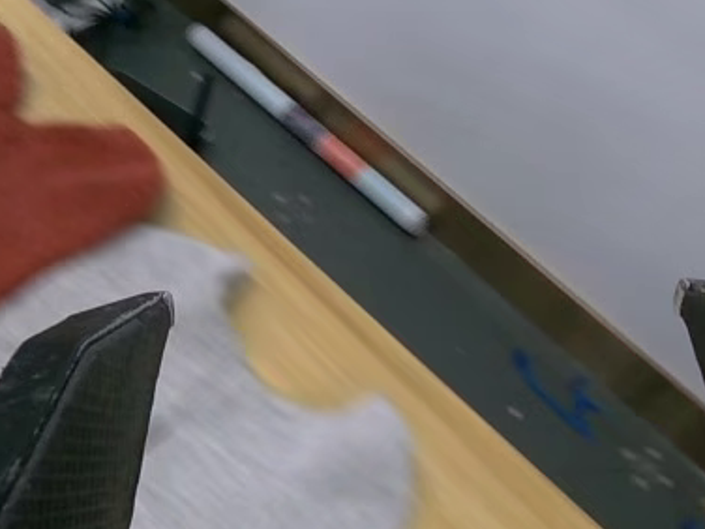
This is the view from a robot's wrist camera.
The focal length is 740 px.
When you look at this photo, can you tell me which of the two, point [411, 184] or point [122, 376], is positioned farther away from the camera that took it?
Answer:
Point [411, 184]
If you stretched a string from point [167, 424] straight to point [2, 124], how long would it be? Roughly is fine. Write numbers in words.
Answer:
Eighteen centimetres
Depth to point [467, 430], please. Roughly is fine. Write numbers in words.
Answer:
Thirty centimetres
